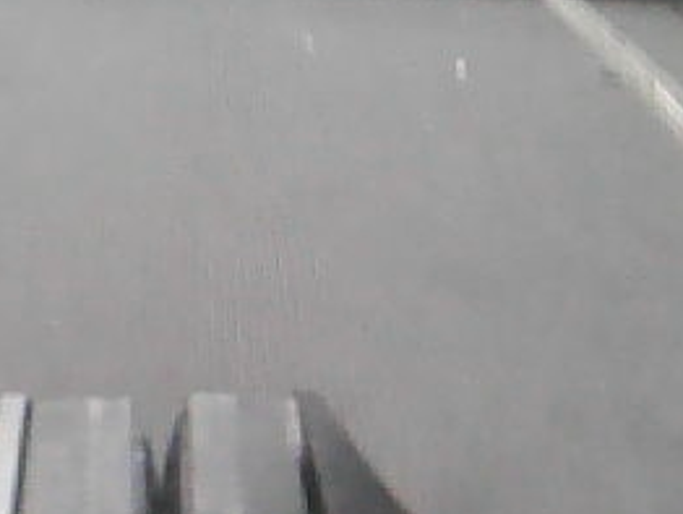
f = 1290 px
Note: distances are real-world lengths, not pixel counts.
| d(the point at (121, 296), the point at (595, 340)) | 7.0 inches |
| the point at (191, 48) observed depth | 30.0 inches |
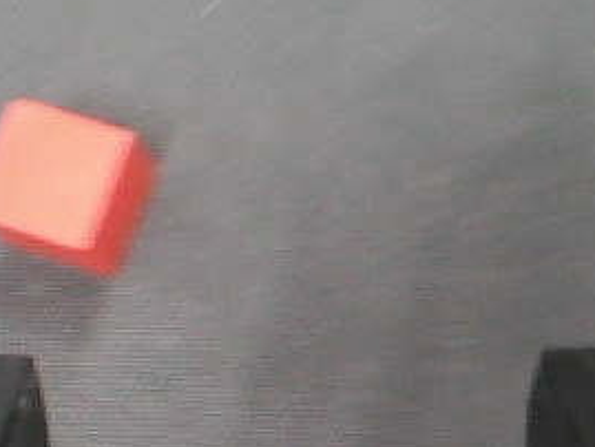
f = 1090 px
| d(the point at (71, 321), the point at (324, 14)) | 4.9 inches |
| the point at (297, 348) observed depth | 12.4 inches |
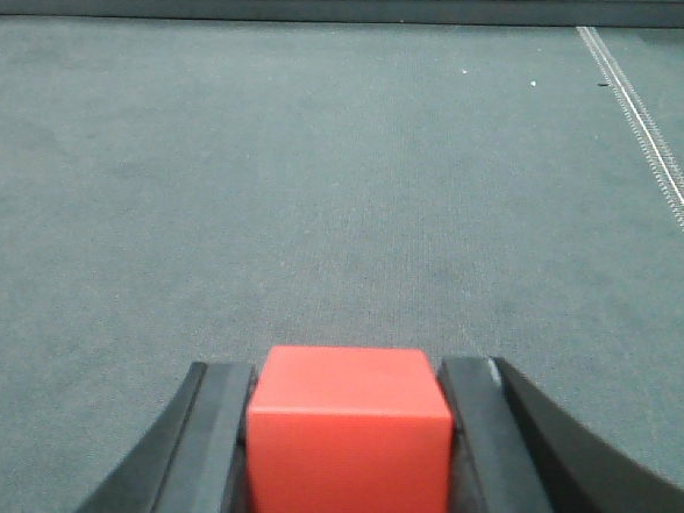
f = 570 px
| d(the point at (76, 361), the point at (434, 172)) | 15.2 inches |
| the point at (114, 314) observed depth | 18.3 inches |
